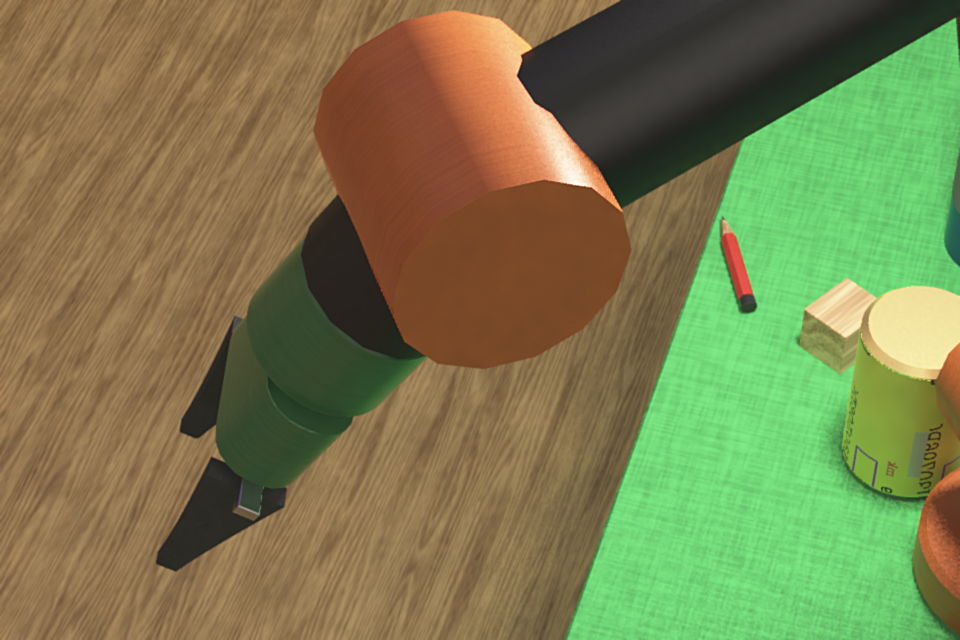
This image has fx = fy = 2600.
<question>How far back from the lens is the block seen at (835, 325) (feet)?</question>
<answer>Maybe 5.2 ft.</answer>
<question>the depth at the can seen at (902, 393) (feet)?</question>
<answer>It's about 4.8 ft away.</answer>
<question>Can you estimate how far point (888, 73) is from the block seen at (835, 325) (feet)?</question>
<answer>Estimated: 0.9 ft.</answer>
